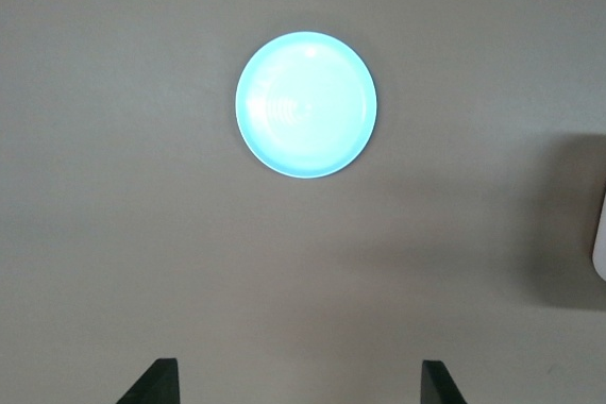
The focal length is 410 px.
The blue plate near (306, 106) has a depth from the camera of 55 cm.
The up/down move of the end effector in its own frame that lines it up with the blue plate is 19 cm up.
